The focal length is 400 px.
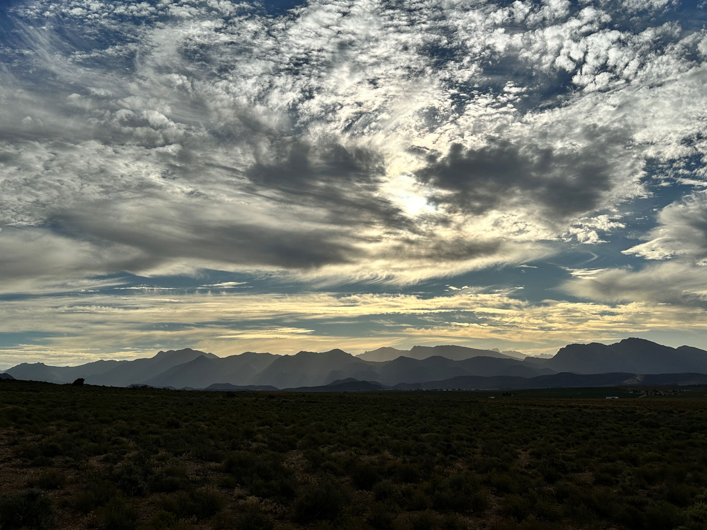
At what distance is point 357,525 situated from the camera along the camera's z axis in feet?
36.0

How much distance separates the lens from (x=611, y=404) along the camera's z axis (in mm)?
75625

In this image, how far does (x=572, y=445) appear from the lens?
1033 inches

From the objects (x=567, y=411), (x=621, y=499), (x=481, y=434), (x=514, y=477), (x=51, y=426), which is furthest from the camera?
(x=567, y=411)

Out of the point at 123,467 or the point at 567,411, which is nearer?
the point at 123,467

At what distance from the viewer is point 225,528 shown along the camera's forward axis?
435 inches

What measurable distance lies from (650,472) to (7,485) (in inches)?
998

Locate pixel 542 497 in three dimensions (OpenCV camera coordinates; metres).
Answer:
(6.92, 8.51, 14.71)

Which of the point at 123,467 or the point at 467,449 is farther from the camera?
the point at 467,449

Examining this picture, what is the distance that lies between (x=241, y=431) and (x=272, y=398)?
46.2 metres

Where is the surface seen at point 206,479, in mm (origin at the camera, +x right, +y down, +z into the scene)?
(-5522, 8103, 15117)

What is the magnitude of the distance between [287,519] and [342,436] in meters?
14.5

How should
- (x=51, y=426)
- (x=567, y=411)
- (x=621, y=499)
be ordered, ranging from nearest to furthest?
(x=621, y=499)
(x=51, y=426)
(x=567, y=411)

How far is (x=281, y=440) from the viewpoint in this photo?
77.6 ft

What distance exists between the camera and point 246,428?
2633cm

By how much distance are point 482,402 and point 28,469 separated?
243 ft

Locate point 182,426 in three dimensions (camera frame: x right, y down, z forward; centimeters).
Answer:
(-1132, 1068, 2658)

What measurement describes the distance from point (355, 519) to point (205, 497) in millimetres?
4772

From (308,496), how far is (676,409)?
68.6 m

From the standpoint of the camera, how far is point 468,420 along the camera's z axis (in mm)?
37719

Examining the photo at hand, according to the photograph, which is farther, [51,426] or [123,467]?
[51,426]

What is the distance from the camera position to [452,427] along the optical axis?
3288 cm

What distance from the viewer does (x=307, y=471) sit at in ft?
57.6
